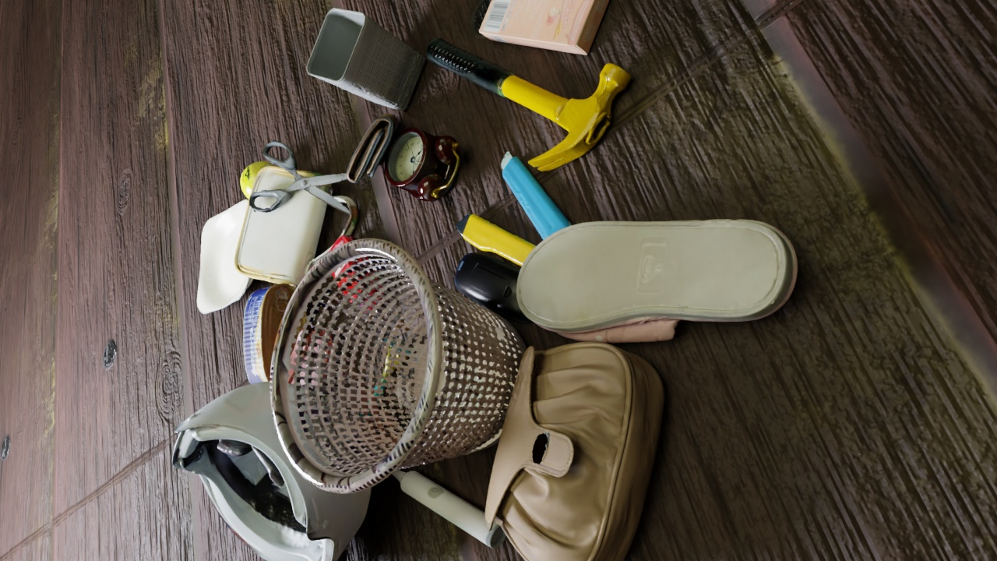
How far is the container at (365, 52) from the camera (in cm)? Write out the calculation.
Edges: (317, 35), (419, 79)
Actual size parallel to the image plane: about 14.4 cm
Size in the image = sqrt((419 - 317)^2 + (79 - 35)^2) = 111 px
Focal length: about 710 px
Depth = focal length * actual size / size in the image = 710 * 14.4 / 111 = 92.1 cm
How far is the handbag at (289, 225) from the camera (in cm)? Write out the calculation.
Edges: (286, 170), (258, 280)
Actual size parallel to the image plane: about 16.0 cm
Size in the image = sqrt((286 - 258)^2 + (280 - 170)^2) = 114 px
Depth = focal length * actual size / size in the image = 710 * 16.0 / 114 = 99.6 cm
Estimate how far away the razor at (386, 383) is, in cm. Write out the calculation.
Edges: (398, 326), (376, 433)
Actual size parallel to the image plane: about 13.2 cm
Size in the image = sqrt((398 - 376)^2 + (433 - 326)^2) = 109 px
Depth = focal length * actual size / size in the image = 710 * 13.2 / 109 = 86.0 cm
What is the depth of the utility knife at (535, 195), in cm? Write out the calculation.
Edges: (504, 154), (557, 231)
Actual size parallel to the image plane: about 10.0 cm
Size in the image = sqrt((557 - 504)^2 + (231 - 154)^2) = 93 px
Depth = focal length * actual size / size in the image = 710 * 10.0 / 93 = 76.3 cm
